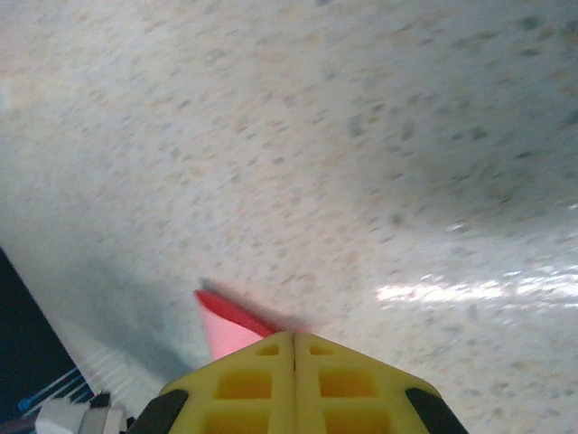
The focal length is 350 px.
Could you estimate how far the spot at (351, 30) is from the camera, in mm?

around 97 mm

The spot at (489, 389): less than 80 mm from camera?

no

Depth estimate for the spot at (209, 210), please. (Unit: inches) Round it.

around 7 in

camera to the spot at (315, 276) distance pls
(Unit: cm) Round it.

around 15 cm

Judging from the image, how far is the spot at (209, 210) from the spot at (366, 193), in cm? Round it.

around 9 cm

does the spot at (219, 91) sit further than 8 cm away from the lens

yes

